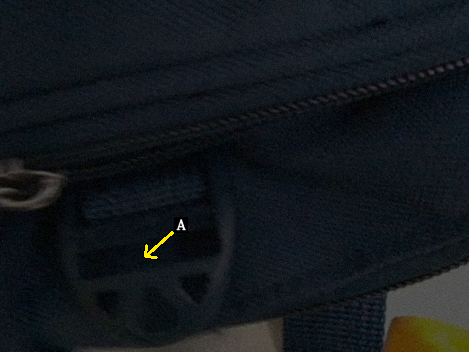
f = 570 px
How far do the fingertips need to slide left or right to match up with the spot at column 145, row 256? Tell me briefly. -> 7 millimetres to the left, roughly.
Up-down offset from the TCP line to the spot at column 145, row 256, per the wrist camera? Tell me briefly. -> 8 millimetres up in the wrist view.
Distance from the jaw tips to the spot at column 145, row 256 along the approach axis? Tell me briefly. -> About 13 millimetres, forward only.
